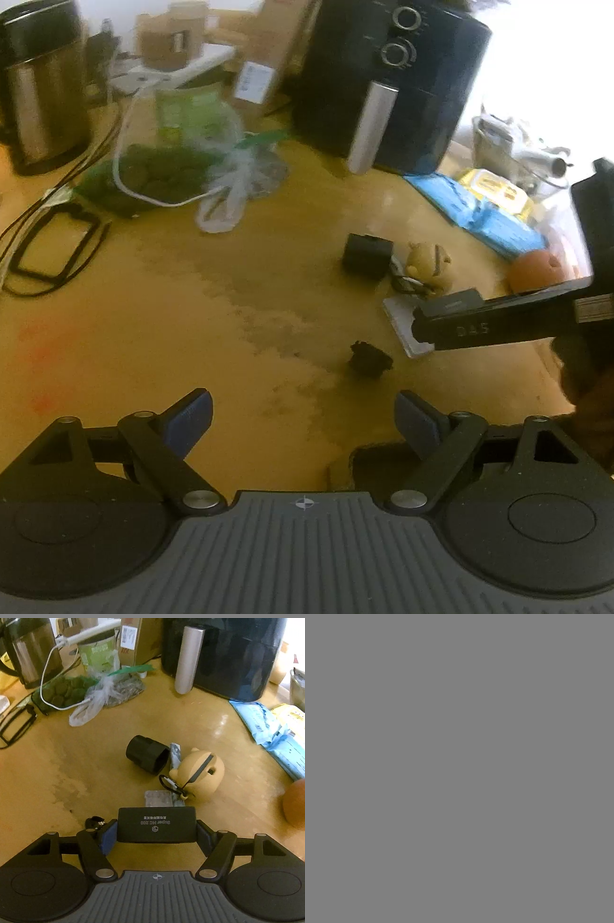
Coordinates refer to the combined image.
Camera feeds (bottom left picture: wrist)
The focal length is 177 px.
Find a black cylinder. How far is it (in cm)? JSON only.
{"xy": [147, 757], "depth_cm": 21.3}
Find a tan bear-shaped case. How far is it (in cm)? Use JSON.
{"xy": [202, 775], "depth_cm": 19.4}
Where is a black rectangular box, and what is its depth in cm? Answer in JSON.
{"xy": [157, 819], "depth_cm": 13.3}
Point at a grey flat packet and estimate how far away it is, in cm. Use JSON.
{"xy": [159, 797], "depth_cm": 21.8}
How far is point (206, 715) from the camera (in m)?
0.300
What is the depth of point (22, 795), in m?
0.228
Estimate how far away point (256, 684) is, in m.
0.274
